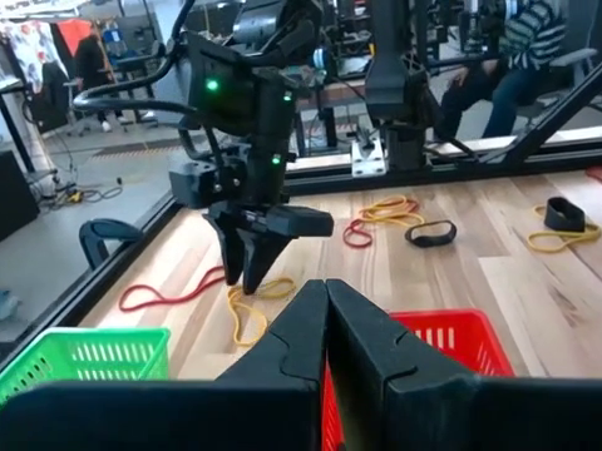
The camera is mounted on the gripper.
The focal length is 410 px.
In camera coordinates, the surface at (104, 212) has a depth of 127 in.
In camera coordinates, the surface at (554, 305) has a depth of 13 in.
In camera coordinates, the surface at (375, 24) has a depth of 20 in.
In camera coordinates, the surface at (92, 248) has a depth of 22 in.
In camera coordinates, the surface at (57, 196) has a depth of 142 in.
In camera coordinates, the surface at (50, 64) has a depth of 159 in.
